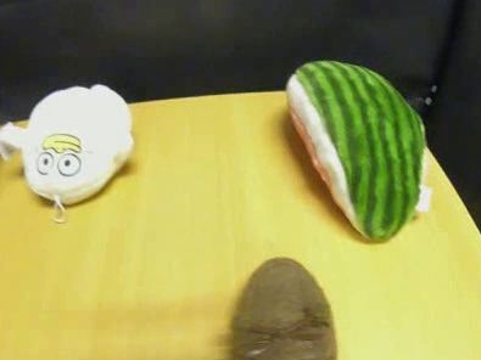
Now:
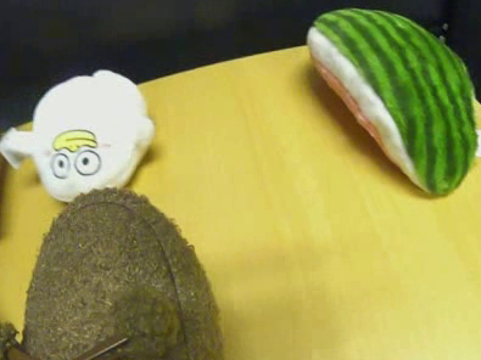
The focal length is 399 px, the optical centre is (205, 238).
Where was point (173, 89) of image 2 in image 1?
[159, 113]
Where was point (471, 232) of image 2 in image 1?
[398, 275]
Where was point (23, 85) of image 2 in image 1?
[27, 85]
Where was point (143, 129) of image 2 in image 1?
[124, 144]
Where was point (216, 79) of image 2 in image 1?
[201, 110]
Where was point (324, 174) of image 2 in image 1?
[275, 208]
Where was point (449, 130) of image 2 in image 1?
[392, 182]
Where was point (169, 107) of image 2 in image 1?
[152, 129]
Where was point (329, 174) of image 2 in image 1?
[279, 208]
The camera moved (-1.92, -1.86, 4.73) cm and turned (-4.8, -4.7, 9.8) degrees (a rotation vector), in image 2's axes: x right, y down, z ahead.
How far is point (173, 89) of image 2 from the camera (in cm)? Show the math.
Match in image 1: (159, 113)
Lens distortion: too large to triangulate
Depth ≈ 60.7 cm
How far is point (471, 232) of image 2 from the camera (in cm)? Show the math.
Match in image 1: (398, 275)
Lens distortion: too large to triangulate
Depth ≈ 33.1 cm
